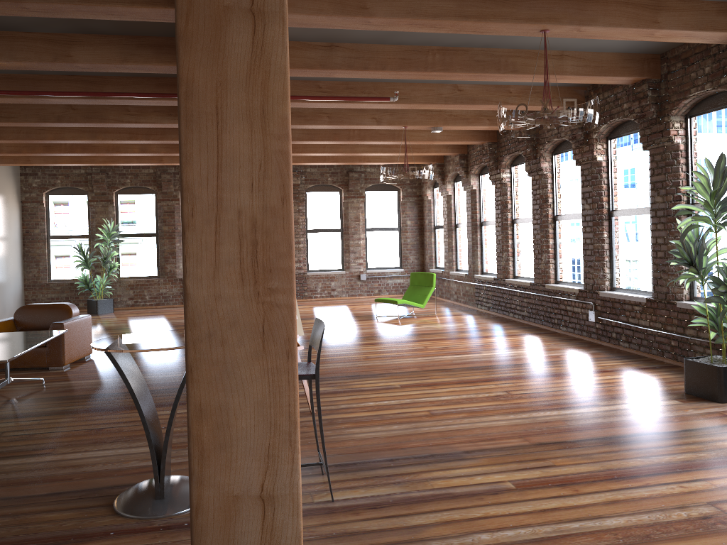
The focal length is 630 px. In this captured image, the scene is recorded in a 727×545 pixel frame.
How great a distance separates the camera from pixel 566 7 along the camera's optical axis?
5049mm

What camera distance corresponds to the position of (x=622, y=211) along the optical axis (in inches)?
313

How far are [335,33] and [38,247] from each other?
11.1 m

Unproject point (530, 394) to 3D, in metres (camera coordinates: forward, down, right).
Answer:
(5.73, 1.37, 1.52)

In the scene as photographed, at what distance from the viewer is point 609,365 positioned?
6.86 metres

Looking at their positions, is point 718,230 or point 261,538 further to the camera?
point 718,230

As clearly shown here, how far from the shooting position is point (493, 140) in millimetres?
11178

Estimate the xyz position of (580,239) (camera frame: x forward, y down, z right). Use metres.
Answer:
(8.98, -0.06, 3.10)

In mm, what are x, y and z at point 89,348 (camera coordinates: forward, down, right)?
(8214, 1367, -3575)

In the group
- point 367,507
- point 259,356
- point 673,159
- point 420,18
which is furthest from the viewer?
point 673,159

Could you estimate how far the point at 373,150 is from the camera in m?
12.2

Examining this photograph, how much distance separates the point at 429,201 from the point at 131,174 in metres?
7.06

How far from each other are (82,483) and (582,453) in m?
3.19

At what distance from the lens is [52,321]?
26.4 feet

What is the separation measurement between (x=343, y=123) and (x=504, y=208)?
11.9ft

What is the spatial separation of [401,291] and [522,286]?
224 inches

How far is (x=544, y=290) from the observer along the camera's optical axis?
384 inches

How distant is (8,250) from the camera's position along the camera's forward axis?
1323 centimetres

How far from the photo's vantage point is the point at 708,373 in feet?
17.5

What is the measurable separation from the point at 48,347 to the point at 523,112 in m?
6.06

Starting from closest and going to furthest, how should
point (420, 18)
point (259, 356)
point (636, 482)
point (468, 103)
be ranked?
point (259, 356), point (636, 482), point (420, 18), point (468, 103)

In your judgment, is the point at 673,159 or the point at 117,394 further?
the point at 673,159

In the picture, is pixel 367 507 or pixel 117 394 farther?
pixel 117 394
